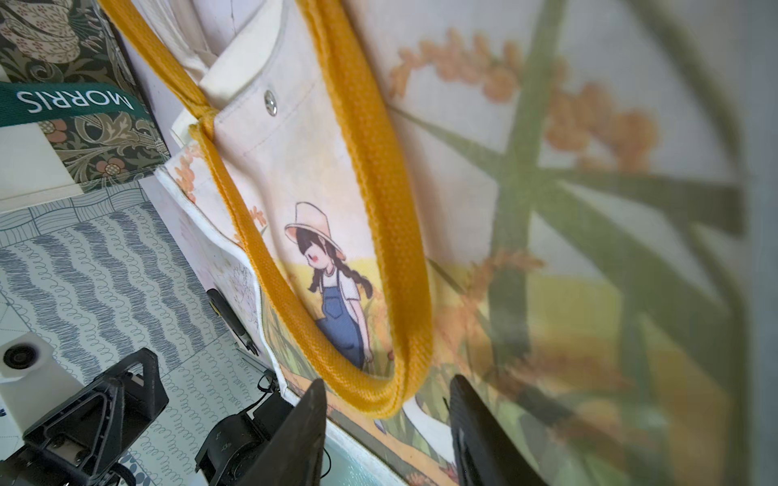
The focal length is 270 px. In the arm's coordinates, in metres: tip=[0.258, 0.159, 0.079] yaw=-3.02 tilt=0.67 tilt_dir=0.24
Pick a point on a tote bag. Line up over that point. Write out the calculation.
Tote bag: at (332, 235)
Where the gripper would land: (404, 369)
Offset right in the image: about -0.061 m
Offset up in the image: about 0.023 m
Image right, in the arm's axes = (cos(yaw), sin(yaw)) = (cos(-3.02), sin(-3.02)) = (-0.993, -0.121)
Image up, in the arm's axes = (-sin(yaw), cos(yaw)) = (0.121, -0.993)
Move = offset right * image right + offset up * image up = -0.061 * (-0.993, -0.121) + 0.023 * (0.121, -0.993) = (0.063, -0.015) m
Goal = tip + move = (0.258, 0.159) + (0.063, -0.015) = (0.321, 0.144) m
Distance to move = sqrt(0.063^2 + (-0.015)^2) = 0.065 m
Lined up to begin with (within 0.02 m)? 0.065 >= 0.02, so no
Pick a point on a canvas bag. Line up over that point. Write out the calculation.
Canvas bag: at (315, 176)
Where the gripper would land: (404, 369)
Offset right in the image: about -0.065 m
Offset up in the image: about 0.051 m
Image right, in the arm's axes = (cos(yaw), sin(yaw)) = (cos(-3.02), sin(-3.02)) = (-0.993, -0.121)
Image up, in the arm's axes = (-sin(yaw), cos(yaw)) = (0.121, -0.993)
Move = offset right * image right + offset up * image up = -0.065 * (-0.993, -0.121) + 0.051 * (0.121, -0.993) = (0.071, -0.043) m
Goal = tip + move = (0.258, 0.159) + (0.071, -0.043) = (0.329, 0.116) m
Distance to move = sqrt(0.071^2 + (-0.043)^2) = 0.083 m
Lined up to begin with (within 0.02 m)? 0.083 >= 0.02, so no
